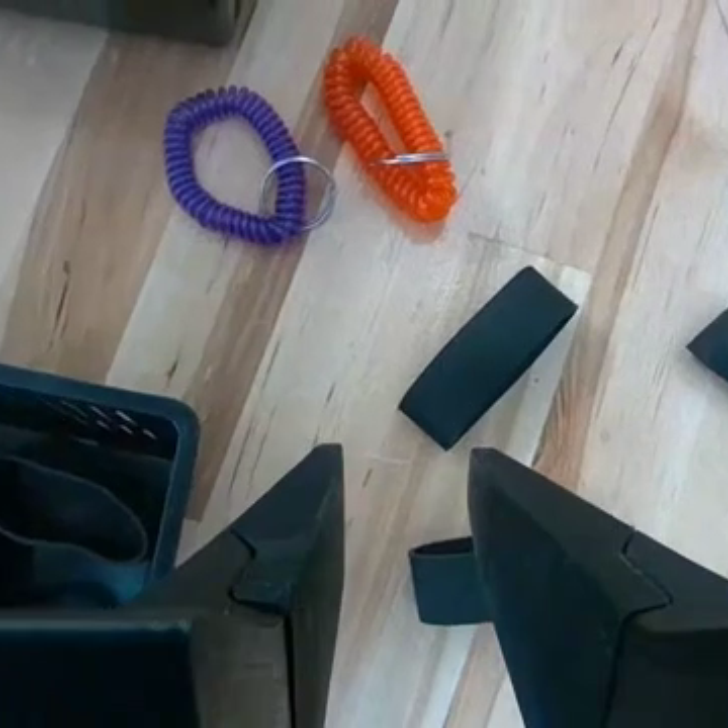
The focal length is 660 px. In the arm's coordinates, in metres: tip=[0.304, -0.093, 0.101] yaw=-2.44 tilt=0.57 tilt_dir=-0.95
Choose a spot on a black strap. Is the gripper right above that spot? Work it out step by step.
Black strap: at (443, 565)
Spot straight below the gripper: (361, 497)
Error right in the image ≈ 0.021 m
Error up in the image ≈ -0.019 m
Image right, in the arm's axes = (cos(yaw), sin(yaw)) = (cos(-2.44), sin(-2.44)) = (-0.764, -0.645)
Image up, in the arm's axes = (-sin(yaw), cos(yaw)) = (0.645, -0.764)
Move = error right × image right + error up × image up = 0.021 × (-0.764, -0.645) + (-0.019) × (0.645, -0.764) = (-0.028, 0.001) m
Target = tip + move = (0.304, -0.093) + (-0.028, 0.001) = (0.276, -0.092) m
Distance to move = √((-0.028)² + 0.001²) = 0.028 m
Lined up (within 0.02 m)? 0.028 ≥ 0.02, so no
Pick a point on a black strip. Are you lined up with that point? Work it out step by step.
Black strip: at (506, 334)
Spot straight below the gripper: (361, 497)
Error right in the image ≈ 0.042 m
Error up in the image ≈ 0.046 m
Image right, in the arm's axes = (cos(yaw), sin(yaw)) = (cos(-2.44), sin(-2.44)) = (-0.764, -0.645)
Image up, in the arm's axes = (-sin(yaw), cos(yaw)) = (0.645, -0.764)
Move = error right × image right + error up × image up = 0.042 × (-0.764, -0.645) + 0.046 × (0.645, -0.764) = (-0.002, -0.062) m
Target = tip + move = (0.304, -0.093) + (-0.002, -0.062) = (0.302, -0.155) m
Distance to move = √((-0.002)² + (-0.062)²) = 0.062 m
Lined up (within 0.02 m)? 0.062 ≥ 0.02, so no
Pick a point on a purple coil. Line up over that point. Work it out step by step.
Purple coil: at (219, 104)
Spot straight below the gripper: (361, 497)
Error right in the image ≈ -0.046 m
Error up in the image ≈ 0.121 m
Image right, in the arm's axes = (cos(yaw), sin(yaw)) = (cos(-2.44), sin(-2.44)) = (-0.764, -0.645)
Image up, in the arm's axes = (-sin(yaw), cos(yaw)) = (0.645, -0.764)
Move = error right × image right + error up × image up = -0.046 × (-0.764, -0.645) + 0.121 × (0.645, -0.764) = (0.113, -0.063) m
Target = tip + move = (0.304, -0.093) + (0.113, -0.063) = (0.417, -0.156) m
Distance to move = √(0.113² + (-0.063)²) = 0.129 m
Already lined up (within 0.02 m)? 0.129 ≥ 0.02, so no
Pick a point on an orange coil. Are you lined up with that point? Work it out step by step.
Orange coil: at (415, 185)
Spot straight below the gripper: (361, 497)
Error right in the image ≈ 0.015 m
Error up in the image ≈ 0.091 m
Image right, in the arm's axes = (cos(yaw), sin(yaw)) = (cos(-2.44), sin(-2.44)) = (-0.764, -0.645)
Image up, in the arm's axes = (-sin(yaw), cos(yaw)) = (0.645, -0.764)
Move = error right × image right + error up × image up = 0.015 × (-0.764, -0.645) + 0.091 × (0.645, -0.764) = (0.047, -0.079) m
Target = tip + move = (0.304, -0.093) + (0.047, -0.079) = (0.351, -0.172) m
Distance to move = √(0.047² + (-0.079)²) = 0.092 m
Lined up (within 0.02 m)? 0.092 ≥ 0.02, so no
